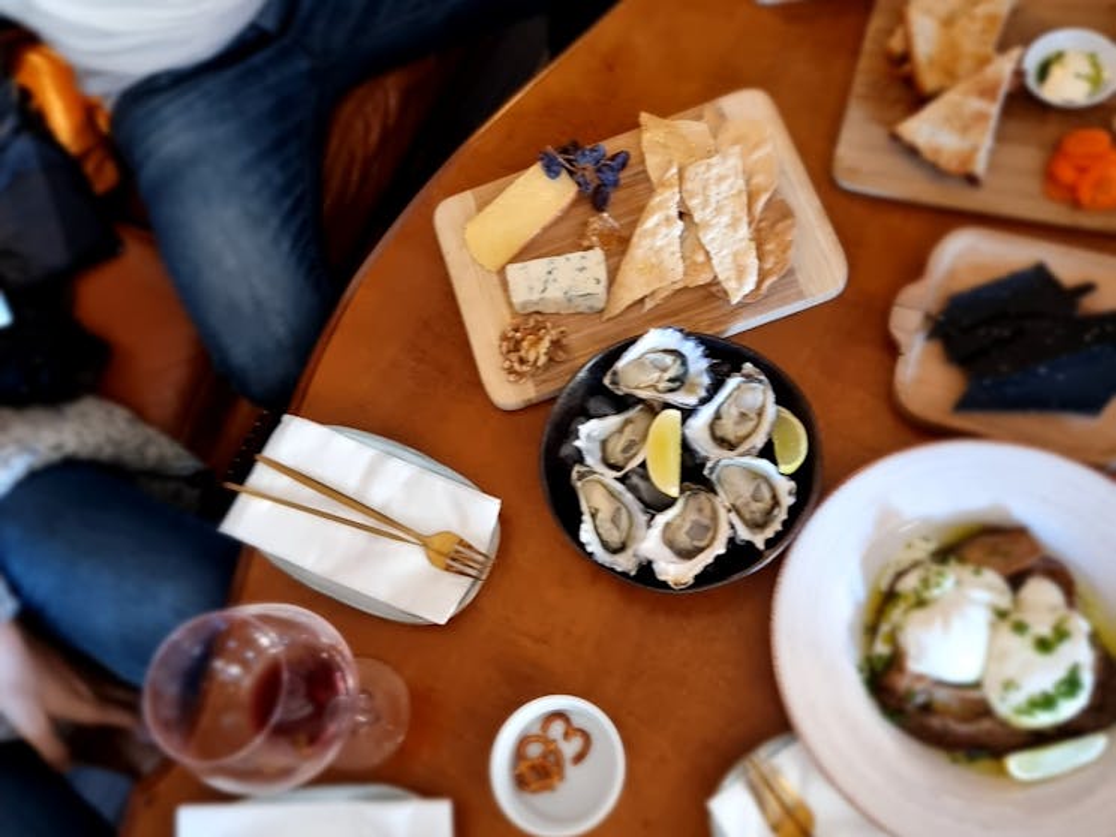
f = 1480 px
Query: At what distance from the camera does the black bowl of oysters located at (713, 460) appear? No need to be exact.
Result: I'd say 105 centimeters.
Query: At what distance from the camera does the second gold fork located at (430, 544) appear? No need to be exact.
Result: I'd say 108 centimeters.
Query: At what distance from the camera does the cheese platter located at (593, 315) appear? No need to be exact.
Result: I'd say 115 centimeters.
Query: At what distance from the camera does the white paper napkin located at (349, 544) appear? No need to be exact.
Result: I'd say 109 centimeters.
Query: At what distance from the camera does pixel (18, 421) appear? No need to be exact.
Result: I'd say 133 centimeters.
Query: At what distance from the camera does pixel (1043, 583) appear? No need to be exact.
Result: I'd say 100 centimeters.
